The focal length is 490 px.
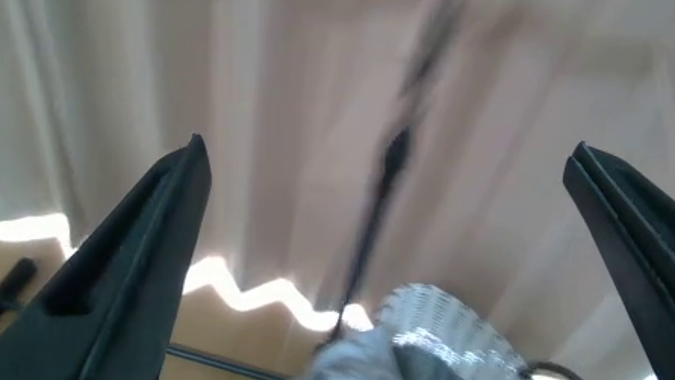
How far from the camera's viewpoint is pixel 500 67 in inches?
29.12

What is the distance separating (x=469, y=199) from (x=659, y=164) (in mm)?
325

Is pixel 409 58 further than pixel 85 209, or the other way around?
pixel 85 209

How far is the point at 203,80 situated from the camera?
0.82 metres

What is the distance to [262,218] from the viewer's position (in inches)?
42.26

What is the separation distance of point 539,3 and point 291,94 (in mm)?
403

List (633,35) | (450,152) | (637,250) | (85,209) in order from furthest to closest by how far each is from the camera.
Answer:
(85,209), (450,152), (633,35), (637,250)

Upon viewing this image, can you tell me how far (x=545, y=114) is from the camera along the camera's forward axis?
782mm

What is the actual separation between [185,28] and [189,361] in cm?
66.7

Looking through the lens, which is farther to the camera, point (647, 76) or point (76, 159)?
point (76, 159)

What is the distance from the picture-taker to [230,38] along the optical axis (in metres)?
0.78

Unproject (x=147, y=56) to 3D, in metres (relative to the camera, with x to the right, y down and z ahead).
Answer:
(-0.311, -0.220, 0.820)

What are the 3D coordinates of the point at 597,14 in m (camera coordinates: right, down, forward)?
(0.360, -0.243, 0.657)

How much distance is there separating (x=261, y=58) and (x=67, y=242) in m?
0.71

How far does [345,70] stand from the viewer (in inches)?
30.56

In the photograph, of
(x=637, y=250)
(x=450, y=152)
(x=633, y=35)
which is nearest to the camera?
(x=637, y=250)

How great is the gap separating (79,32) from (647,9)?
0.84 metres

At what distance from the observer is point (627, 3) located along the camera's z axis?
0.64 metres

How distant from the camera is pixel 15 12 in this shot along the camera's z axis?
79.7cm

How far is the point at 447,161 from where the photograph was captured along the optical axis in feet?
2.92

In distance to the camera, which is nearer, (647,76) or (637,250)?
(637,250)

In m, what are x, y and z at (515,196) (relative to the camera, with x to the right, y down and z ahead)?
(0.337, 0.012, 0.913)

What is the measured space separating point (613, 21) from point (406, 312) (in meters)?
0.54
